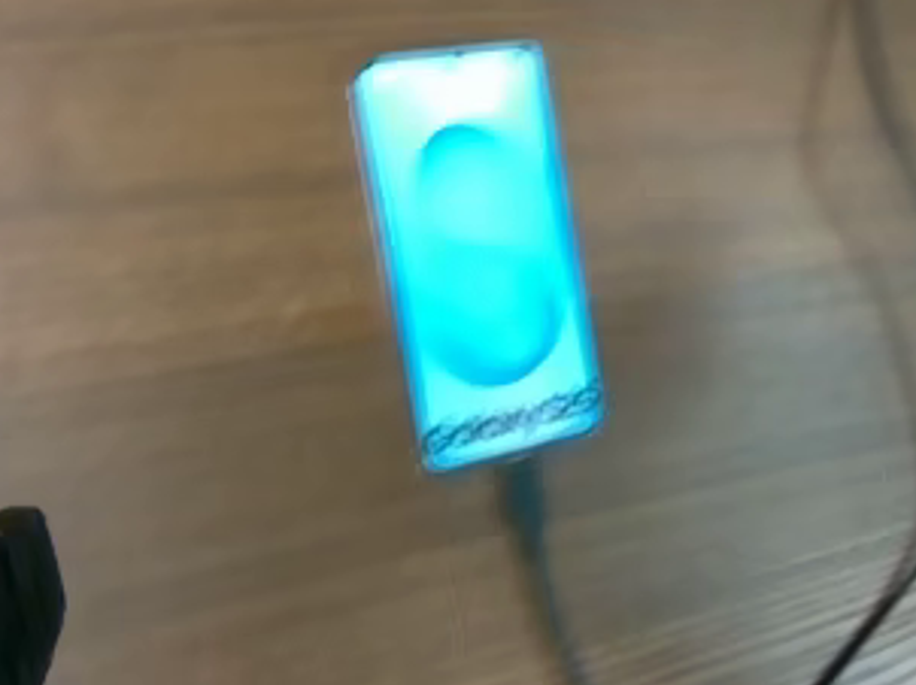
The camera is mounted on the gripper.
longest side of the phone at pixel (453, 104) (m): 0.14
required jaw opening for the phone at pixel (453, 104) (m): 0.07
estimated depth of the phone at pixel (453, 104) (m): 0.35
